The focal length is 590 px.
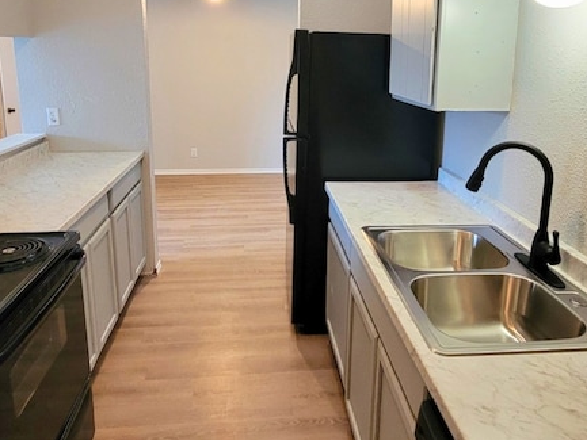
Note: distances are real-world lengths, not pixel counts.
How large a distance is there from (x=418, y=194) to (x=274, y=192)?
399 centimetres

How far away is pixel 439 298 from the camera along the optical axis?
1.82 meters

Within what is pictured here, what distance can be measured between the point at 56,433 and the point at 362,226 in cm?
128

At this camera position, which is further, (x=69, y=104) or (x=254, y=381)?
(x=69, y=104)

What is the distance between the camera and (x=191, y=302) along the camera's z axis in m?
3.78

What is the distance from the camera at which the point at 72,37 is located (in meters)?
3.76

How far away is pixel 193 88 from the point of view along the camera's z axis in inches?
294

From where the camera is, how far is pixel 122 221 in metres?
3.42

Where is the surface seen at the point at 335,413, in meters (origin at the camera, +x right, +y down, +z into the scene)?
(0.18, 0.85, 2.58)

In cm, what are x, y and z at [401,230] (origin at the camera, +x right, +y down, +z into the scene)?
(41, 4, 223)

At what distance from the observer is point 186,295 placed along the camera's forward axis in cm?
388

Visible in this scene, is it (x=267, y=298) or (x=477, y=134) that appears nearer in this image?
(x=477, y=134)

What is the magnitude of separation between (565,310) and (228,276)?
293 cm

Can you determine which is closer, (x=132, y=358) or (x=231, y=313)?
(x=132, y=358)

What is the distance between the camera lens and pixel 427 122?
3.07 metres

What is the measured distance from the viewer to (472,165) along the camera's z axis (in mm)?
2653

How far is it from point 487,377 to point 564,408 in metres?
0.16

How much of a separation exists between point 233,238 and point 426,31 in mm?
3146

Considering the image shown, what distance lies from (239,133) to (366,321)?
5.93 meters

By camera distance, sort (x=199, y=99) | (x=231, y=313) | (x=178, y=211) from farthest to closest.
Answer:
(x=199, y=99), (x=178, y=211), (x=231, y=313)

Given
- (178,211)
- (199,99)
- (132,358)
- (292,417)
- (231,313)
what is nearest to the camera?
(292,417)

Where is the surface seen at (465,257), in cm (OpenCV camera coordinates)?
(66, 14, 224)

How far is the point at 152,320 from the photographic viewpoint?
3519 mm
